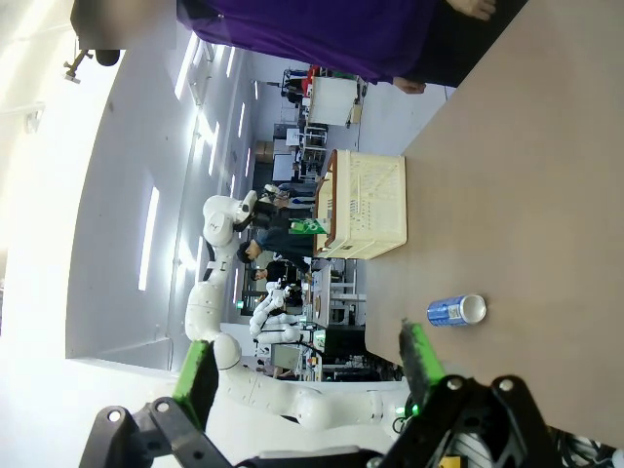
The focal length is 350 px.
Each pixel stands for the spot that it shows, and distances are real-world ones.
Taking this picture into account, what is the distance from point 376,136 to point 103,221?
3050 mm

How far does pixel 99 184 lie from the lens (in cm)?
213.5

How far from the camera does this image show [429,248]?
77.4 centimetres

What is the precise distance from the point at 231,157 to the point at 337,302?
2.804m

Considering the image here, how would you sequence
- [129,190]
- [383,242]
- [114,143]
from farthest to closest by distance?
1. [129,190]
2. [114,143]
3. [383,242]

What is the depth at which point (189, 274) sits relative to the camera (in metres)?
4.237

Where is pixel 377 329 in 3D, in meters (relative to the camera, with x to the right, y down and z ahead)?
(0.218, 0.293, 1.115)

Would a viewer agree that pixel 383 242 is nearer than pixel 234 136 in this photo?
Yes

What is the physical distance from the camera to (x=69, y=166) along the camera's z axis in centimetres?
190.0

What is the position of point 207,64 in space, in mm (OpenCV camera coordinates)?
(-1386, -2327, 4083)

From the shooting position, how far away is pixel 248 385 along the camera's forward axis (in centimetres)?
100.1

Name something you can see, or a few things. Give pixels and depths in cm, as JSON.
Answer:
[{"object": "blue can", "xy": [455, 311], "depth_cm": 54.0}]

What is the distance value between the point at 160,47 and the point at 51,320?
8.386ft

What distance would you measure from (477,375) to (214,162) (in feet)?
15.375

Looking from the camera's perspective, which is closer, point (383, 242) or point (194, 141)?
point (383, 242)

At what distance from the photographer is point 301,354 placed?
3.094 meters

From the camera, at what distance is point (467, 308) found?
1.831 ft

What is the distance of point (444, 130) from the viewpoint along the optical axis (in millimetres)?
710
